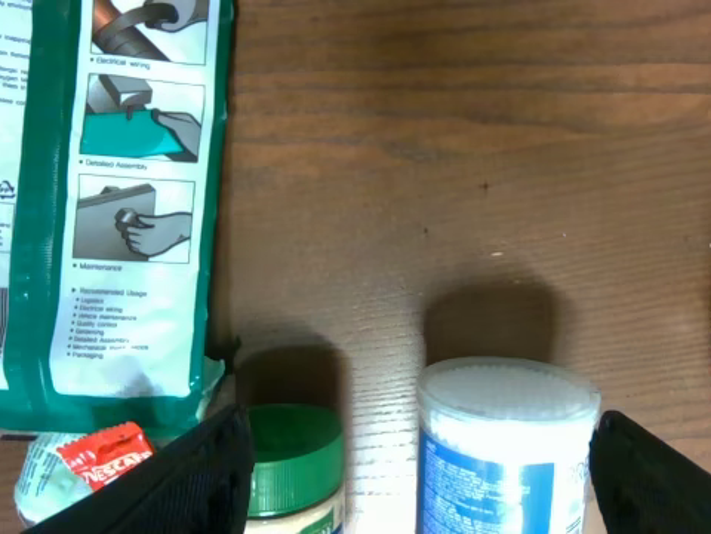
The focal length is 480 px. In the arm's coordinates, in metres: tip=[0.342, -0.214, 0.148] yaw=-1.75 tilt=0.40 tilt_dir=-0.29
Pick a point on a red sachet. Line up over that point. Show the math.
Red sachet: pixel (99, 457)
Where the gripper would land: (410, 315)
Gap right in the picture ≈ -0.135 m
Gap up in the picture ≈ -0.056 m
Picture right, in the arm's axes = (cos(yaw), sin(yaw)) = (cos(-1.75), sin(-1.75)) = (-0.178, -0.984)
Picture up, in the arm's axes = (-sin(yaw), cos(yaw)) = (0.984, -0.178)
Move = gap right × picture right + gap up × picture up = -0.135 × (-0.178, -0.984) + (-0.056) × (0.984, -0.178) = (-0.031, 0.143) m
Target = tip + move = (0.342, -0.214) + (-0.031, 0.143) = (0.311, -0.071) m
Length of the move = √((-0.031)² + 0.143²) = 0.146 m
Already lined up (within 0.02 m)? 0.146 ≥ 0.02, so no
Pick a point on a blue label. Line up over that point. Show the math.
Blue label: pixel (485, 497)
Where the gripper would land: (410, 315)
Gap right in the picture ≈ 0.027 m
Gap up in the picture ≈ -0.058 m
Picture right, in the arm's axes = (cos(yaw), sin(yaw)) = (cos(-1.75), sin(-1.75)) = (-0.178, -0.984)
Picture up, in the arm's axes = (-sin(yaw), cos(yaw)) = (0.984, -0.178)
Move = gap right × picture right + gap up × picture up = 0.027 × (-0.178, -0.984) + (-0.058) × (0.984, -0.178) = (-0.062, -0.016) m
Target = tip + move = (0.342, -0.214) + (-0.062, -0.016) = (0.280, -0.230) m
Length of the move = √((-0.062)² + (-0.016)²) = 0.064 m
Already lined up (within 0.02 m)? 0.064 ≥ 0.02, so no
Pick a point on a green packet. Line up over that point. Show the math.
Green packet: pixel (89, 76)
Where the gripper would land: (410, 315)
Gap right in the picture ≈ -0.148 m
Gap up in the picture ≈ 0.112 m
Picture right, in the arm's axes = (cos(yaw), sin(yaw)) = (cos(-1.75), sin(-1.75)) = (-0.178, -0.984)
Picture up, in the arm's axes = (-sin(yaw), cos(yaw)) = (0.984, -0.178)
Move = gap right × picture right + gap up × picture up = -0.148 × (-0.178, -0.984) + 0.112 × (0.984, -0.178) = (0.137, 0.126) m
Target = tip + move = (0.342, -0.214) + (0.137, 0.126) = (0.479, -0.088) m
Length of the move = √(0.137² + 0.126²) = 0.186 m
Already lined up (within 0.02 m)? 0.186 ≥ 0.02, so no
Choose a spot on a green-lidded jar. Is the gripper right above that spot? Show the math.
Green-lidded jar: pixel (296, 496)
Where the gripper would land: (410, 315)
Gap right in the picture ≈ -0.047 m
Gap up in the picture ≈ -0.066 m
Picture right, in the arm's axes = (cos(yaw), sin(yaw)) = (cos(-1.75), sin(-1.75)) = (-0.178, -0.984)
Picture up, in the arm's axes = (-sin(yaw), cos(yaw)) = (0.984, -0.178)
Move = gap right × picture right + gap up × picture up = -0.047 × (-0.178, -0.984) + (-0.066) × (0.984, -0.178) = (-0.057, 0.058) m
Target = tip + move = (0.342, -0.214) + (-0.057, 0.058) = (0.285, -0.156) m
Length of the move = √((-0.057)² + 0.058²) = 0.081 m
Lined up (within 0.02 m)? 0.081 ≥ 0.02, so no
